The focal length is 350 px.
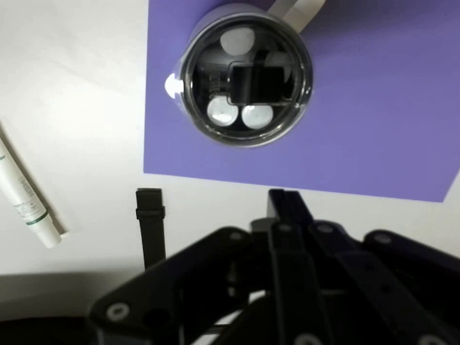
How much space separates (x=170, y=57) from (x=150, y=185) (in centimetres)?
13.3

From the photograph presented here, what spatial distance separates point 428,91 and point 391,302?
0.31m

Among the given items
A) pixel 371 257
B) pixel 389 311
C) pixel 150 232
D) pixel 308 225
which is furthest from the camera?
pixel 150 232

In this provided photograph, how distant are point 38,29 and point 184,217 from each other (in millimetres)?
223

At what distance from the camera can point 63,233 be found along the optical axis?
389mm

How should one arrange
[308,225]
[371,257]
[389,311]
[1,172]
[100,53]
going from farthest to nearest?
[1,172] > [100,53] > [308,225] > [371,257] > [389,311]

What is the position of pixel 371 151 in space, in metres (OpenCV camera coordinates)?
(0.143, -0.022, 0.360)

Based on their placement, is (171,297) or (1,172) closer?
(171,297)

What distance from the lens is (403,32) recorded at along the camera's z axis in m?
0.31

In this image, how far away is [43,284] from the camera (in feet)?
1.39

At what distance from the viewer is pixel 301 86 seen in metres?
0.23

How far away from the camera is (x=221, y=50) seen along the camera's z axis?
21.8cm

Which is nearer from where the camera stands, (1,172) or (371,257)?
(371,257)

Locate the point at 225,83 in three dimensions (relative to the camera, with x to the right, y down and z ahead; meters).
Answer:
(-0.003, -0.058, 0.229)

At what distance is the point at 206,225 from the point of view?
39.5cm

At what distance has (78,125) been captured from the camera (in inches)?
12.96

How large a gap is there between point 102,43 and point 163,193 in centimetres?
15.6

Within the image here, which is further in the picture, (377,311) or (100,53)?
(100,53)

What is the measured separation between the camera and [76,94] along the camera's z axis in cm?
31.5

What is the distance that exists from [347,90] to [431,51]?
7.7 cm

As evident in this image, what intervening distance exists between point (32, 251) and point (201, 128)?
28.7 centimetres

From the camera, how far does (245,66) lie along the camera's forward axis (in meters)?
0.22

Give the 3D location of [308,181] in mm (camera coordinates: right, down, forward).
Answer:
(83, 10, 373)
